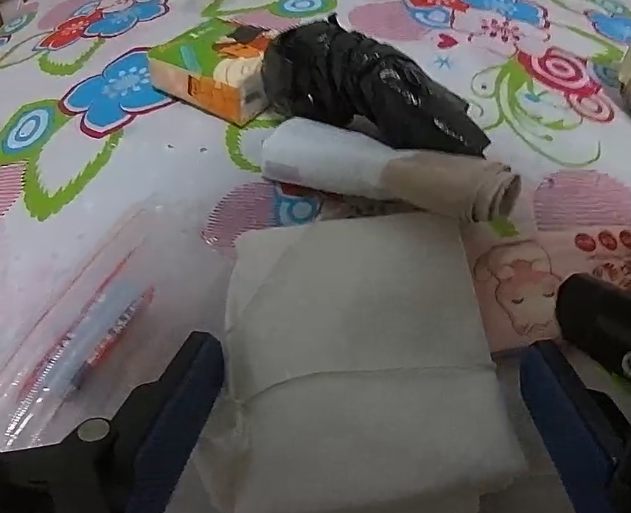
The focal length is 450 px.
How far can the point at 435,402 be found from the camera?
0.099m

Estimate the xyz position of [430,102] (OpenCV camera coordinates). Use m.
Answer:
(0.040, -0.053, 0.148)

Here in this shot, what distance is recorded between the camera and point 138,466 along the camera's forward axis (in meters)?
0.068

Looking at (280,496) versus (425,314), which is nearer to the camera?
(280,496)

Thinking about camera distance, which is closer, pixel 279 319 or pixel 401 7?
pixel 279 319

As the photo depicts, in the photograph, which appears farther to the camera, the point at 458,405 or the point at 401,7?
the point at 401,7

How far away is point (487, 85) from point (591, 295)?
15.9 centimetres

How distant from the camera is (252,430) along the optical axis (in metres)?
0.101

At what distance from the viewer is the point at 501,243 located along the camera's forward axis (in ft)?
0.480

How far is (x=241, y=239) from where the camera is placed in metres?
0.136

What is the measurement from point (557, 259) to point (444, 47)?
16.5 cm

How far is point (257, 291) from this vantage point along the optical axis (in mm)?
123

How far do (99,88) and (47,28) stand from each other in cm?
17.7

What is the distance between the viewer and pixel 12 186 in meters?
0.193

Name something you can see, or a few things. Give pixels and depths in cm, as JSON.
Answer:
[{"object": "folded white paper-like soft pack", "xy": [364, 367], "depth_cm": 10.5}, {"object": "flower-printed tablecloth", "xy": [18, 175], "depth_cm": 19.8}]

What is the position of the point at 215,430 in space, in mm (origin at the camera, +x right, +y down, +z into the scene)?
(-26, 43, 106)

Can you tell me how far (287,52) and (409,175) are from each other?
0.072 meters

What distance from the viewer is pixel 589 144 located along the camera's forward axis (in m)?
0.186
